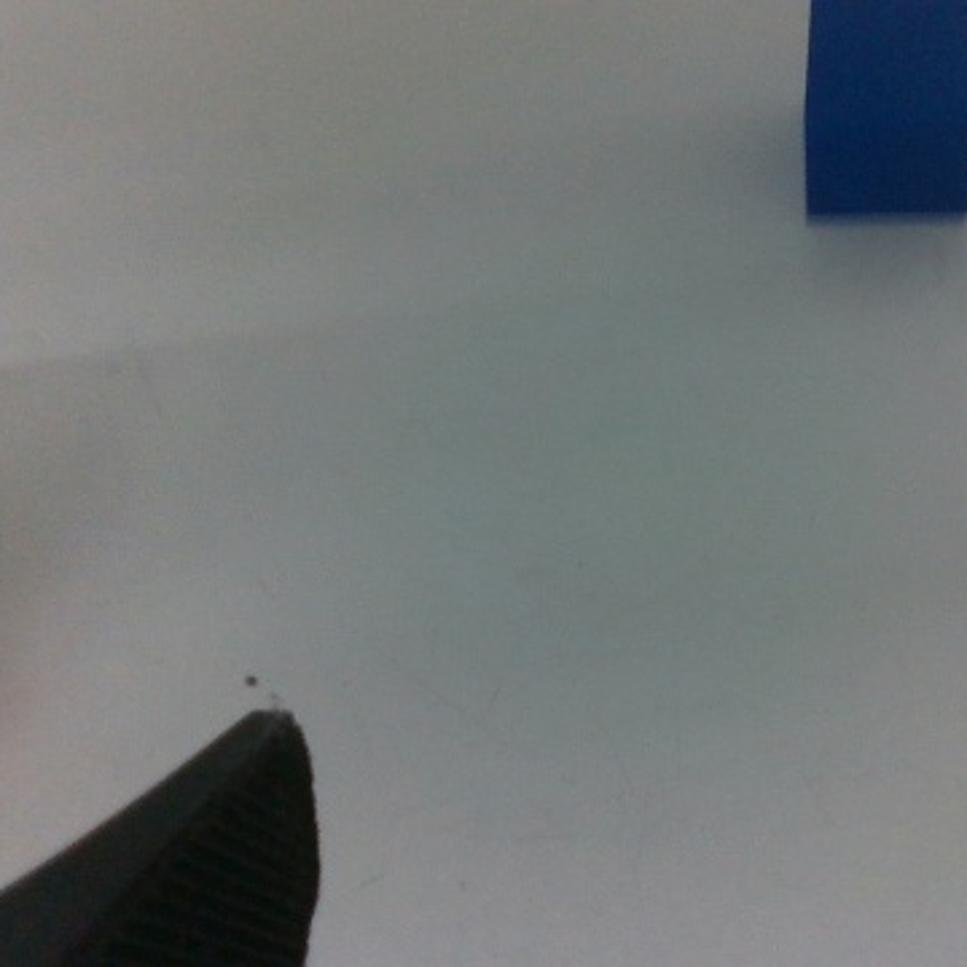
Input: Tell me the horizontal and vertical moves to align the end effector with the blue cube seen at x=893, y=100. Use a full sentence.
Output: The planar move that aligns the end effector with the blue cube seen at x=893, y=100 is 2.8 in to the right and 2.1 in up.
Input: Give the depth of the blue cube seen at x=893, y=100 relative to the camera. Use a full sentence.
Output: From where the picture was taken, the blue cube seen at x=893, y=100 is about 13.6 in away.
